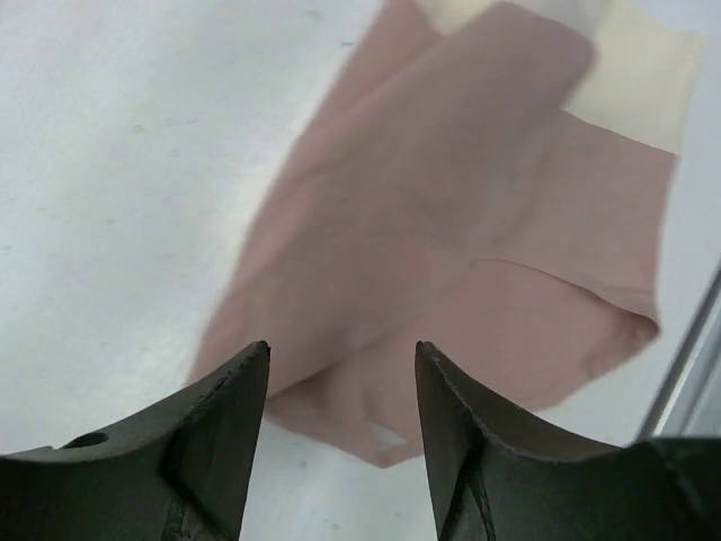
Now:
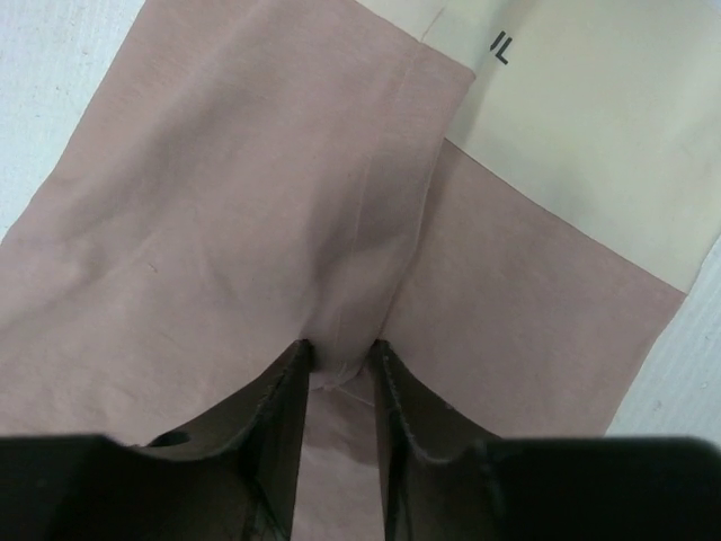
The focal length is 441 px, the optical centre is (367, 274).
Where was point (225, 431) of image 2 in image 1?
on the gripper
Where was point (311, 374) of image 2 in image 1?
on the gripper
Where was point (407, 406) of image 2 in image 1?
on the gripper
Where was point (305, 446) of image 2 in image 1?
on the gripper
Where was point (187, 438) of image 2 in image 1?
on the gripper
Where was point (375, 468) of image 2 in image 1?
on the gripper
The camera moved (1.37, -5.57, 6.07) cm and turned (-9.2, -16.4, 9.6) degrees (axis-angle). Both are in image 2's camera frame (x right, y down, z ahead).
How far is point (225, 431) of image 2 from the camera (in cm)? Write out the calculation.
Same point in image 1: it moves with the camera, so can't triangulate
Estimated depth ≈ 7.5 cm
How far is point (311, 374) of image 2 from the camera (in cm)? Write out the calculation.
Same point in image 1: it moves with the camera, so can't triangulate
Estimated depth ≈ 10.9 cm
